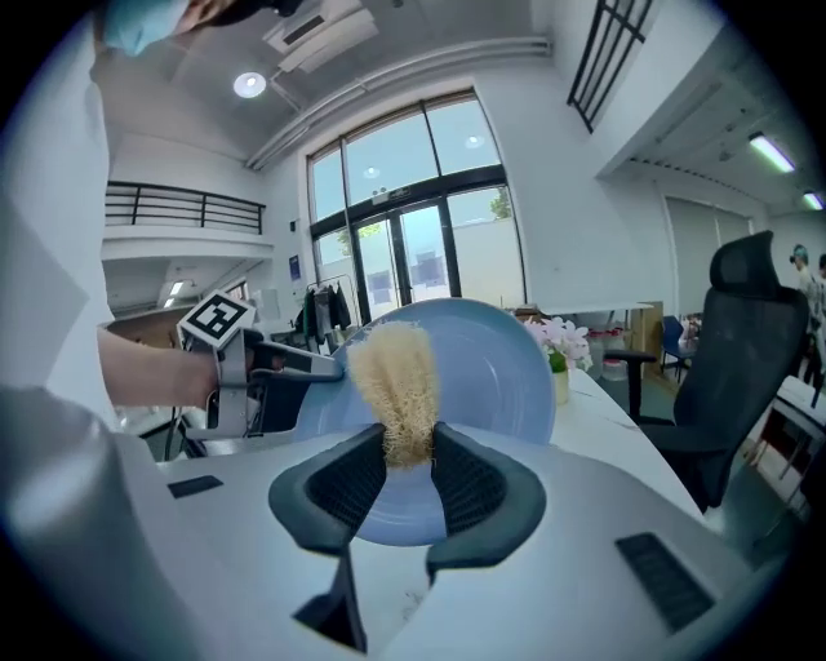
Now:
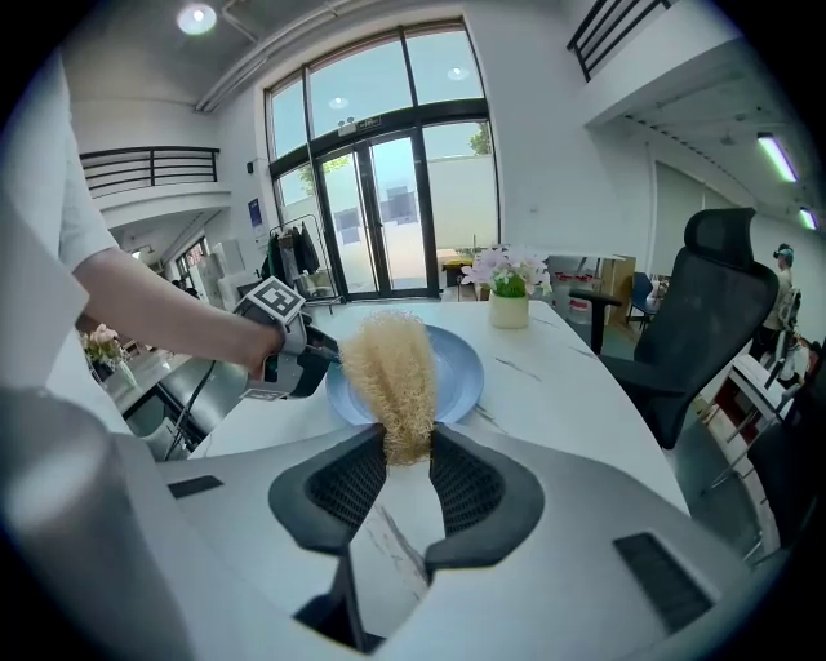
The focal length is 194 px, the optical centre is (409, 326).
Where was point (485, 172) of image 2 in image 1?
[507, 235]
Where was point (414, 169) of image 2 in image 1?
[441, 234]
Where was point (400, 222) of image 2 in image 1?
[429, 285]
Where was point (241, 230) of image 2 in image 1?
[281, 282]
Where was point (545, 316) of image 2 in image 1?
[585, 388]
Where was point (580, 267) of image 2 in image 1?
[609, 321]
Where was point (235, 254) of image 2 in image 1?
[272, 303]
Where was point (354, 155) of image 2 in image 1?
[386, 222]
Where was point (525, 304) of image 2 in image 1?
[566, 377]
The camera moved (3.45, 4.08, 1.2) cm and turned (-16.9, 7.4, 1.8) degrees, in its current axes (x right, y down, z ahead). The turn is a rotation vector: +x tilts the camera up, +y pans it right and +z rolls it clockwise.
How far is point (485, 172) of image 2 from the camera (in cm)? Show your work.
Same point in image 1: (507, 235)
Lens distortion: too large to triangulate
Depth ≈ 204.3 cm
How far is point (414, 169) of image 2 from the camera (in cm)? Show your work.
Same point in image 1: (441, 234)
Lens distortion: too large to triangulate
Depth ≈ 219.3 cm
